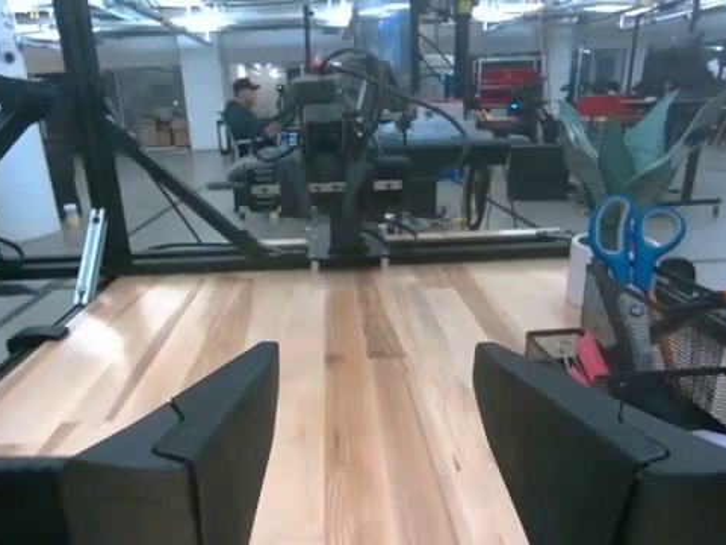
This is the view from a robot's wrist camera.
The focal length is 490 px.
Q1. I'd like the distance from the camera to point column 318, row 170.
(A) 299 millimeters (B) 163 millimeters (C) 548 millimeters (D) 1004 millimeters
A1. C

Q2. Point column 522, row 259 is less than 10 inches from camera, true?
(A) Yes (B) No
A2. B

